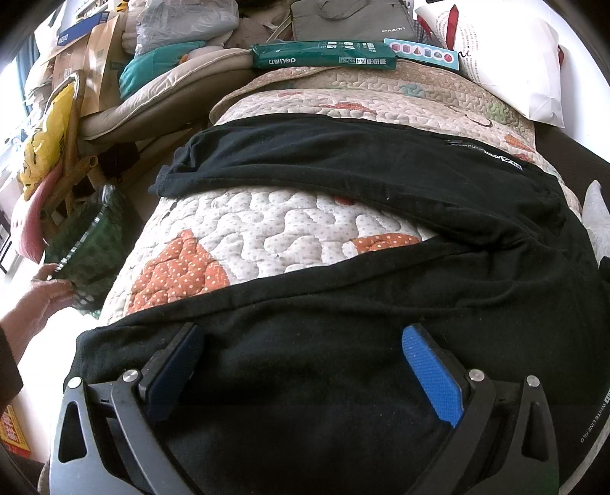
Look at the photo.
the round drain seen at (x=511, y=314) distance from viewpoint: can't see any round drain
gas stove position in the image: no gas stove visible
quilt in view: true
